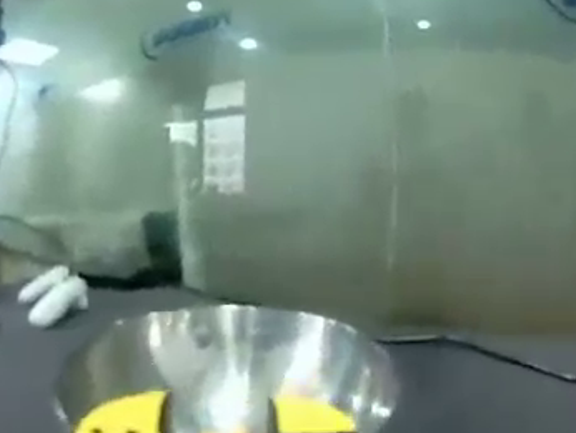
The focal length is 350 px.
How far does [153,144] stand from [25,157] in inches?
25.83

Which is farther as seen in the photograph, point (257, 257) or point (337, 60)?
point (257, 257)

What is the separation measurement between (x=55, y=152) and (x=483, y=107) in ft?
3.48

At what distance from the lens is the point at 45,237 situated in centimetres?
92.0

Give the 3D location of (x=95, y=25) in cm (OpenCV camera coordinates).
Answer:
(-49.7, -54.2, 75.3)

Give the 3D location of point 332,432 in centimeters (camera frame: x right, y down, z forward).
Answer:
(1.4, 5.4, 7.7)

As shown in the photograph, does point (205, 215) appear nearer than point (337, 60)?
No

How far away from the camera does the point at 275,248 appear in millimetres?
608

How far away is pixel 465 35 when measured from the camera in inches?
17.31

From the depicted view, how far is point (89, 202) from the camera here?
0.81 metres

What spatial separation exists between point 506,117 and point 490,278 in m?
0.23

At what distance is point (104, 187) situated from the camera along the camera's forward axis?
776mm

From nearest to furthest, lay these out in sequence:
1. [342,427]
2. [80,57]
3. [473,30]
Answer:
1. [342,427]
2. [473,30]
3. [80,57]

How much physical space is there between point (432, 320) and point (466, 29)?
0.45m

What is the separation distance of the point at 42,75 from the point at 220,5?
28.71 inches

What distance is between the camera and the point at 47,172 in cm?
88.7

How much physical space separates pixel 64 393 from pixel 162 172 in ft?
2.00

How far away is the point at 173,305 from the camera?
541 millimetres

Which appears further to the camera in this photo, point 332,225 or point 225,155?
point 225,155

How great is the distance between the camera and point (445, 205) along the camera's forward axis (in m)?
0.48

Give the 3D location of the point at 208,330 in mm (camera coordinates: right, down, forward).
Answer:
(-61, 92, 265)

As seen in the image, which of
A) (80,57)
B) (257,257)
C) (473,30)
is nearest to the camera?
(473,30)

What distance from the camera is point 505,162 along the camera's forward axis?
437 mm
